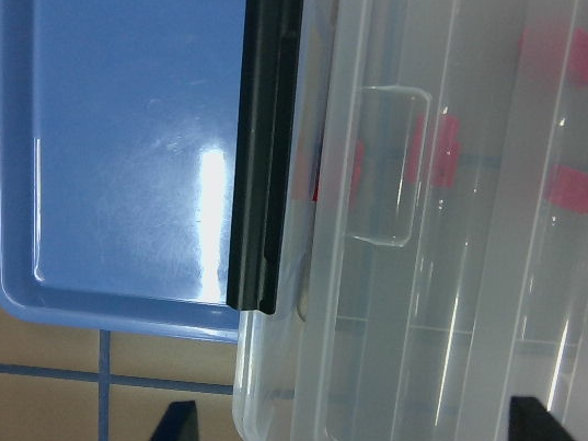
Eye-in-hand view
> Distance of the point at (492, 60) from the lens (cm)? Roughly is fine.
It's about 42 cm away.
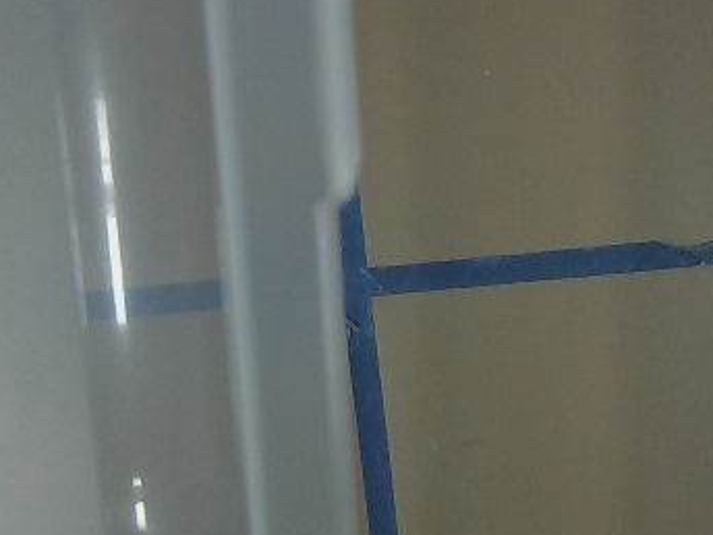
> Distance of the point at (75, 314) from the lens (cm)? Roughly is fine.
It's about 33 cm away.
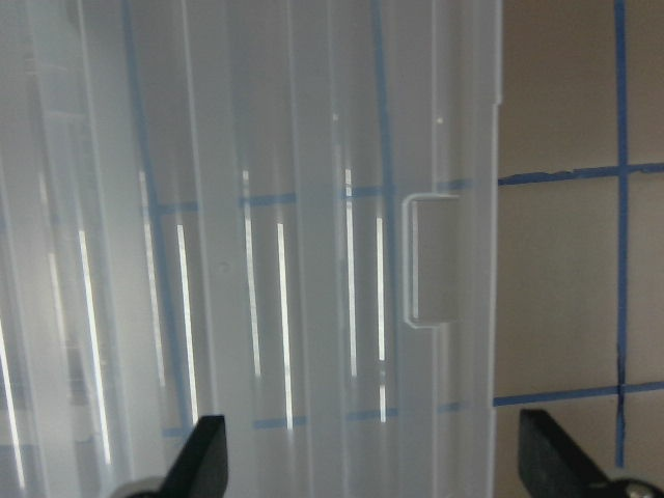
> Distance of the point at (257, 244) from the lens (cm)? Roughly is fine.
It's about 49 cm away.
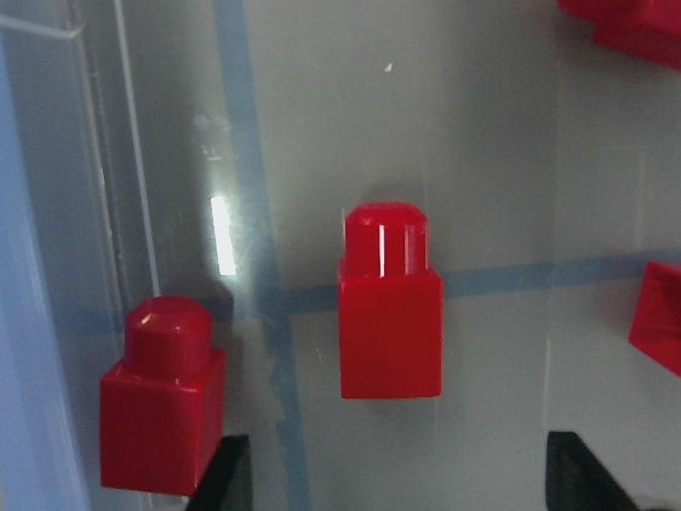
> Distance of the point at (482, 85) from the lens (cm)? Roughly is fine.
It's about 19 cm away.
